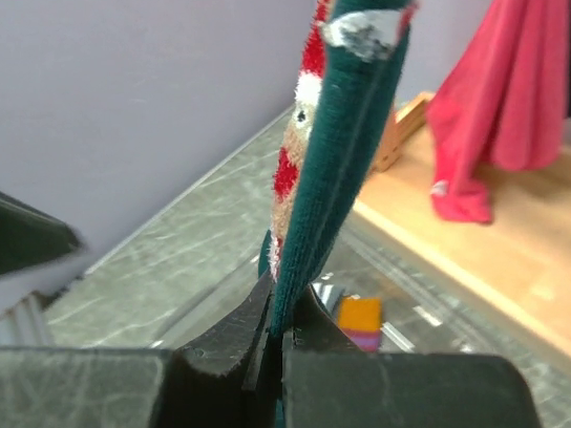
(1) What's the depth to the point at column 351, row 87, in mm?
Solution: 70 millimetres
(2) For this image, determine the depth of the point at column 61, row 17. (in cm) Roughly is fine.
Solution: 56 centimetres
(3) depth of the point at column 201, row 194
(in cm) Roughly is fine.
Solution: 75 centimetres
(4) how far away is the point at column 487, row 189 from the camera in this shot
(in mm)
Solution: 532 millimetres
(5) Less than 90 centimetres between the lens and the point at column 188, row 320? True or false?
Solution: true
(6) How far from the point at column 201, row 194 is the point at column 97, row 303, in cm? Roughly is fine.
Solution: 25 centimetres
